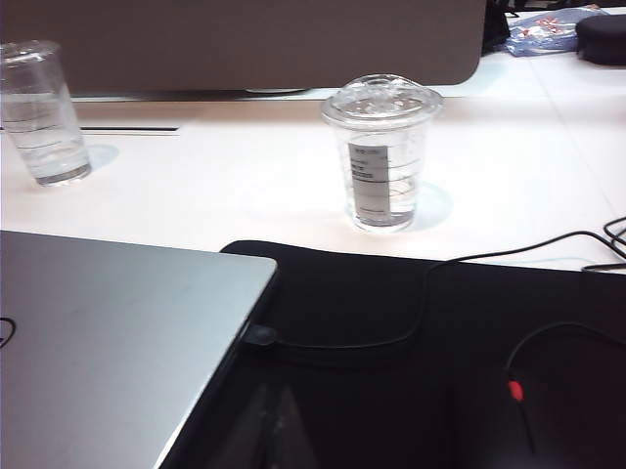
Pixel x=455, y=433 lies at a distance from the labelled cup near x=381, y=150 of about 0.20 metres.
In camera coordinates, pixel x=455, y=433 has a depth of 0.22 metres.
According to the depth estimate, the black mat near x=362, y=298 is 0.31 metres from the camera.
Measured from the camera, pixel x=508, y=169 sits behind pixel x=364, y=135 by 0.14 metres.
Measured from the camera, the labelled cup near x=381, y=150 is 0.34 metres away.
